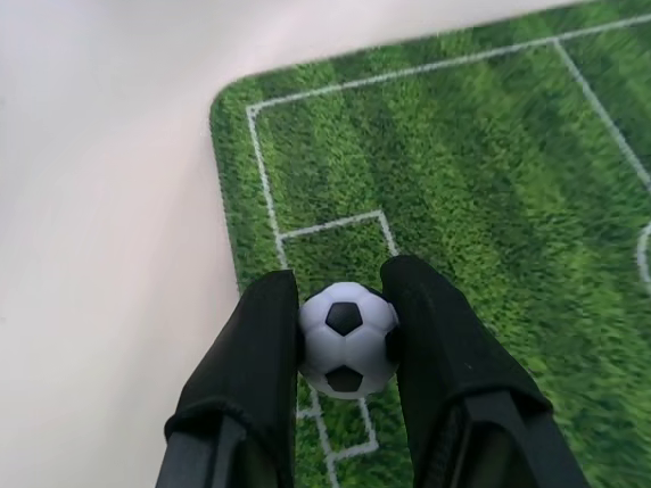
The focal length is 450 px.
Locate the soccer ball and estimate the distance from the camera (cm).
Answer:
[348,338], 8.1 cm

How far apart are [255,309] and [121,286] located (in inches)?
2.78

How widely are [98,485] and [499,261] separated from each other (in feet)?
0.392

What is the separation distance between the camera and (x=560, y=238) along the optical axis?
5.11 inches

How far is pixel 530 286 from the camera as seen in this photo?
0.124 m

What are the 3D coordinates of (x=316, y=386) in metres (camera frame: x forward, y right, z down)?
(0.085, -0.002, 0.027)

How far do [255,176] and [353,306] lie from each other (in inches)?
2.84

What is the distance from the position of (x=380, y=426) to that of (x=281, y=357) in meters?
0.054

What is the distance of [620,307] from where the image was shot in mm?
120

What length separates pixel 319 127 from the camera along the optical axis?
152 millimetres

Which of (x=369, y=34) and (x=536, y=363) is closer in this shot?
(x=536, y=363)

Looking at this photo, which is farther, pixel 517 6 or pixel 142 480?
pixel 517 6

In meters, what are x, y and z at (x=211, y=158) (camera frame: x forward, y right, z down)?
(0.147, -0.037, -0.028)

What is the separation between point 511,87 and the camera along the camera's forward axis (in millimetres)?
155

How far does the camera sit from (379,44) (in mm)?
166

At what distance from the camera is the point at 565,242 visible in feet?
0.423

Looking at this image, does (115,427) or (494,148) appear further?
(494,148)

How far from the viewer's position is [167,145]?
15.1cm
